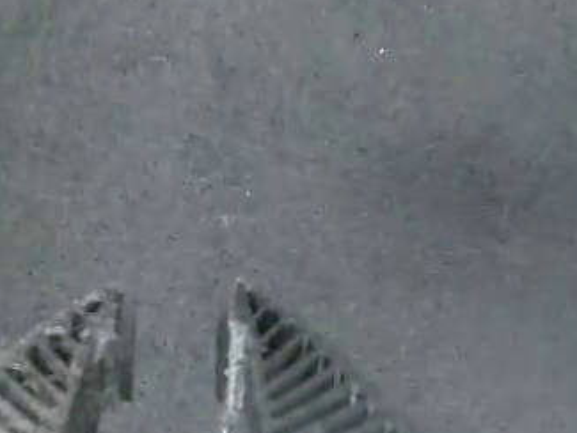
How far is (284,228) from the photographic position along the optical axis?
200 mm

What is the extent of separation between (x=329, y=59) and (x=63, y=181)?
0.072 meters

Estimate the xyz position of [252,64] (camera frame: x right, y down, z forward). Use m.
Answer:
(-0.009, -0.037, 0.195)

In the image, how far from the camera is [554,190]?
20.4cm

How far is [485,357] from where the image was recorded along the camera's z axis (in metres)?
0.208

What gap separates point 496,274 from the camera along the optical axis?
8.11 inches

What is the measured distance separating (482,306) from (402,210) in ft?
0.101

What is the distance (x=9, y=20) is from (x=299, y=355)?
123 millimetres

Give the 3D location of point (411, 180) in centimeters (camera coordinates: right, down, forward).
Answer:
(2.9, -0.9, 20.1)

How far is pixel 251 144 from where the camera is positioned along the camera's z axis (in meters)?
0.197

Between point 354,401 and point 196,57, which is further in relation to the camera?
point 196,57

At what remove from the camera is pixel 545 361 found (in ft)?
0.687

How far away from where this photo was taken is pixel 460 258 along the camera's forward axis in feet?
0.672

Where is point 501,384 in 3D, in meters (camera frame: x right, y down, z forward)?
(0.052, 0.042, 0.209)

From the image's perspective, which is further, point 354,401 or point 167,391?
point 167,391

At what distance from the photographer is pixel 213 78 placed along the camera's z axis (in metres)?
0.195

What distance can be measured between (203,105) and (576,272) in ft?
0.326

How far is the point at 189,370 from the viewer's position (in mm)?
203

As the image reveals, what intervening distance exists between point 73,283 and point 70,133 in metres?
0.037

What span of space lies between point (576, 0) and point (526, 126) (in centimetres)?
3.1

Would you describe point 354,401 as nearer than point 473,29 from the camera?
Yes
